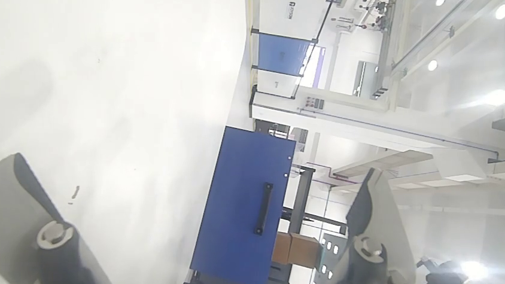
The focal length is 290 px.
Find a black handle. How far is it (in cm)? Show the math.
Pixel: (268, 186)
Endpoints: (258, 234), (269, 182)
Size in the image = √((269 - 258)² + (234 - 182)²) = 53 px
Real size ≈ 14.1 cm
Depth = focal length · real size / size in the image = 290 · 14.1 / 53 = 77.2 cm
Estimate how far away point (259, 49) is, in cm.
544.0
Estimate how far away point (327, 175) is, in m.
7.694
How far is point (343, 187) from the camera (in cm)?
759.6
